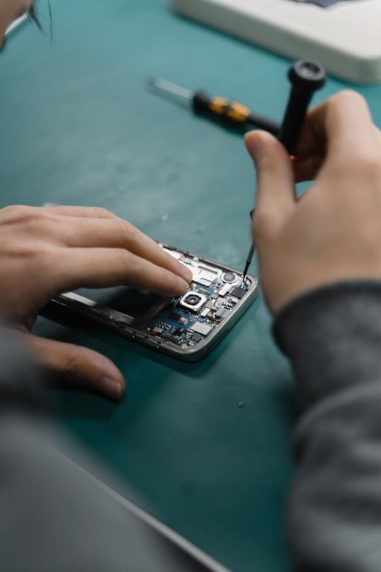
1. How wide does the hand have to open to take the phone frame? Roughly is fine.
67 millimeters
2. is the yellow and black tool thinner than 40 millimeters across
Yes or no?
yes
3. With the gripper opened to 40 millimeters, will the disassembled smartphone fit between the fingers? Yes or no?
no
